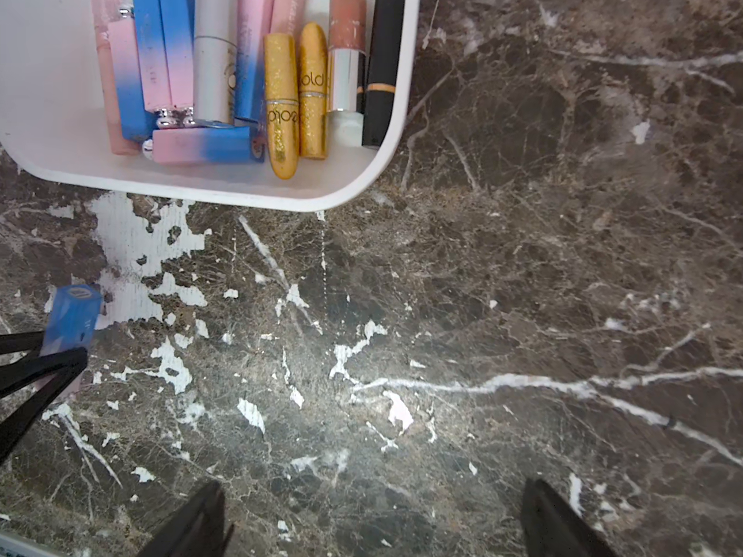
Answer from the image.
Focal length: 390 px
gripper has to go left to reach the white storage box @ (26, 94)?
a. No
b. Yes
b.
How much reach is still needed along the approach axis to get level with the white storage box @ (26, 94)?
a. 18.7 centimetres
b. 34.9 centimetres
a.
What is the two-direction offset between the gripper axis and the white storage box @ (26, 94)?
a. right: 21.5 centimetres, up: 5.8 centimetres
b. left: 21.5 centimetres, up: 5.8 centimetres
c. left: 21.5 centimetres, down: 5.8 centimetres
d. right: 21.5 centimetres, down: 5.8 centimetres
b.
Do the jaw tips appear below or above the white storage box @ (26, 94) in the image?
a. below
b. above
a.
